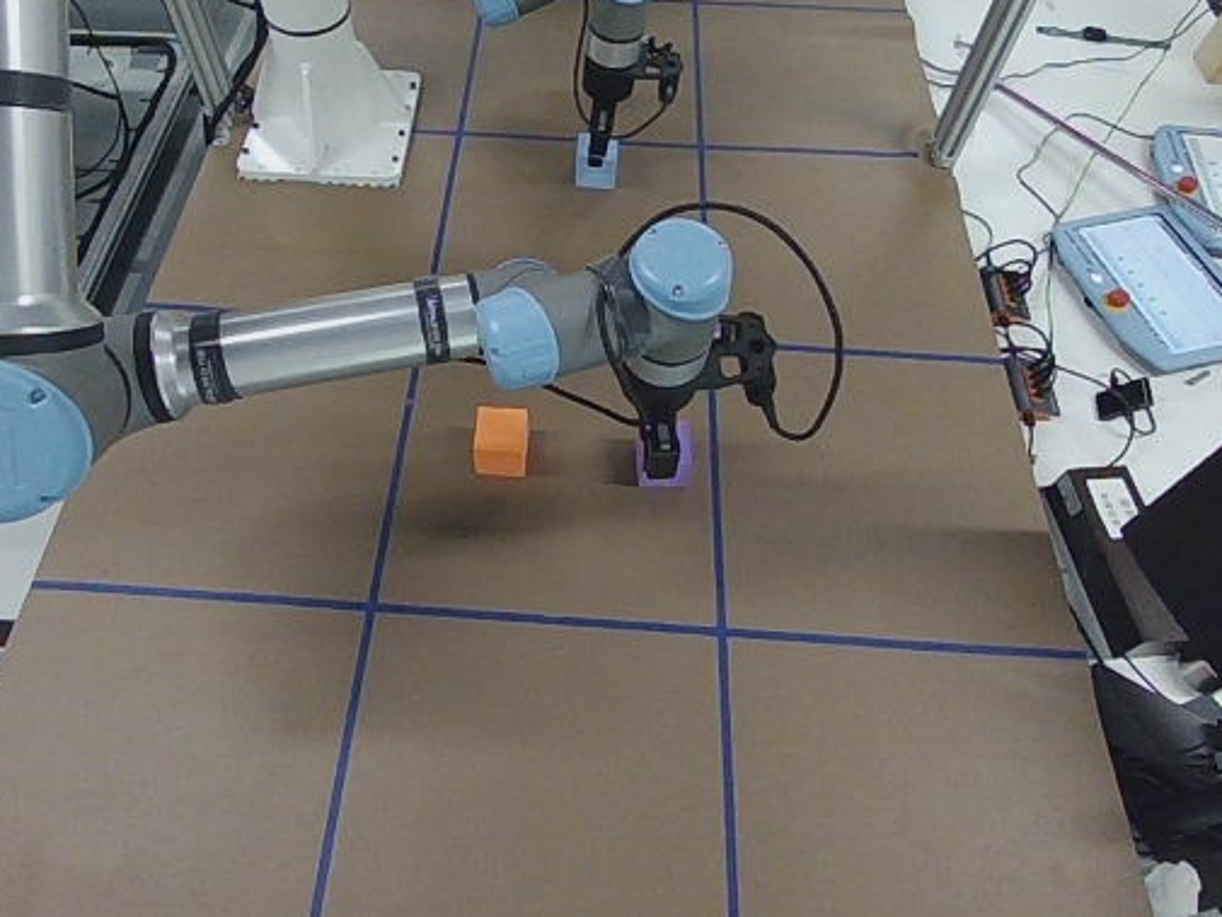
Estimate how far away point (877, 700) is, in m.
0.96
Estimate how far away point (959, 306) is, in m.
1.27
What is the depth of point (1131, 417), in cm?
126.7
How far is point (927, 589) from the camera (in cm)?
103.6
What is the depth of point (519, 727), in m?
0.95
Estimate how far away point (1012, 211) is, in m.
1.53
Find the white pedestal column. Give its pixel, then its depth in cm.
(323, 107), 136.4 cm
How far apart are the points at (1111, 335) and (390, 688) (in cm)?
116.3
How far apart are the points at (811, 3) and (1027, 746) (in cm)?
132.1
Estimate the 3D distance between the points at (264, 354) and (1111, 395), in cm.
116.6
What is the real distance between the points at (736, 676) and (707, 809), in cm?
13.9
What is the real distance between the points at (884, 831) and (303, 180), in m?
1.16
